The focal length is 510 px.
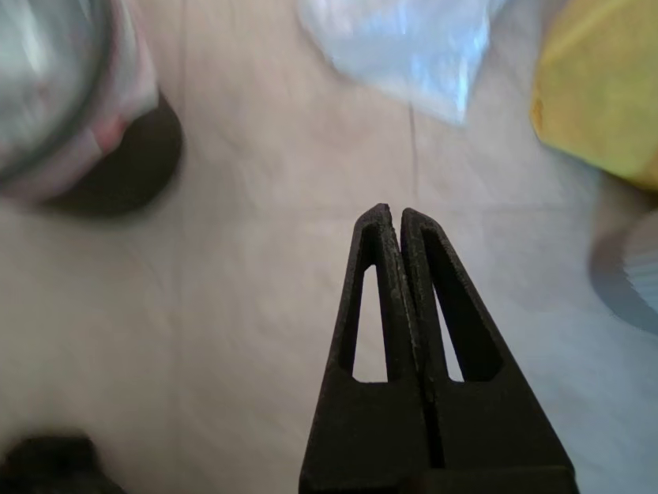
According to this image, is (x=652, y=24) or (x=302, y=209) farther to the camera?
(x=302, y=209)

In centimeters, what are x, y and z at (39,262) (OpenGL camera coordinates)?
(-35.6, -2.0, -64.3)

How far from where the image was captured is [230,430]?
60.9cm

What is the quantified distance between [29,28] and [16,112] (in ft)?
0.403

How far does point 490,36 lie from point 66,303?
24.90 inches

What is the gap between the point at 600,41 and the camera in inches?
19.07

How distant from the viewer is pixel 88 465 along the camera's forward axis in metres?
0.572

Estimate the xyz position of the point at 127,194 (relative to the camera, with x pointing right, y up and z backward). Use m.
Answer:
(-0.219, 0.057, -0.564)

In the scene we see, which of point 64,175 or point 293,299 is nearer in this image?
point 64,175

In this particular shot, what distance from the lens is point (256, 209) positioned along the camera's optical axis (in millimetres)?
650

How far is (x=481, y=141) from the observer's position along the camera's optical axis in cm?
63.7

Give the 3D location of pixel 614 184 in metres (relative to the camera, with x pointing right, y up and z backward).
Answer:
(0.359, 0.079, -0.612)

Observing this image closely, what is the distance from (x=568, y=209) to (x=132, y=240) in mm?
548

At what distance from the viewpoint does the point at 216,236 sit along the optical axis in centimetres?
64.3

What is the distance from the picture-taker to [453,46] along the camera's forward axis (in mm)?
582

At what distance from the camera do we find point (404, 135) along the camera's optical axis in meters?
0.650

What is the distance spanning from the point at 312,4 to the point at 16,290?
497 mm

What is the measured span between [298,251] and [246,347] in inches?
5.25

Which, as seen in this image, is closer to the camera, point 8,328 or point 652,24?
point 652,24

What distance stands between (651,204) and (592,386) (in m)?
0.238

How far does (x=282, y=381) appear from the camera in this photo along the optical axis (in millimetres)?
617
